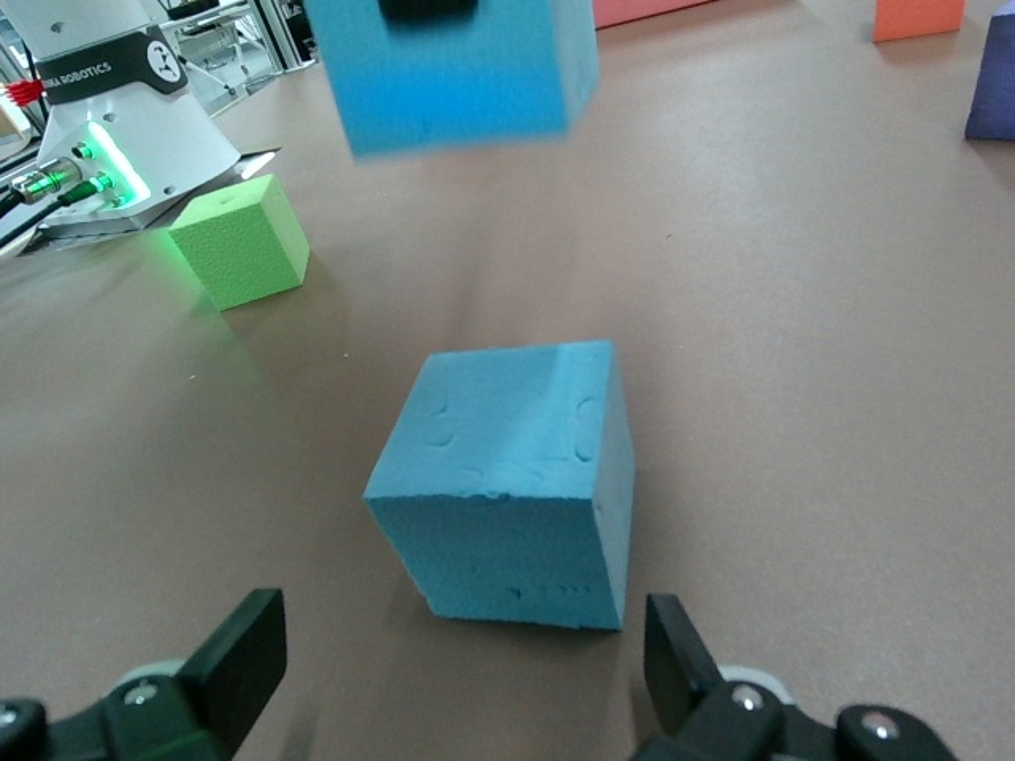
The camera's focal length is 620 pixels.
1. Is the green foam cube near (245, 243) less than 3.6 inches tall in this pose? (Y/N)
Y
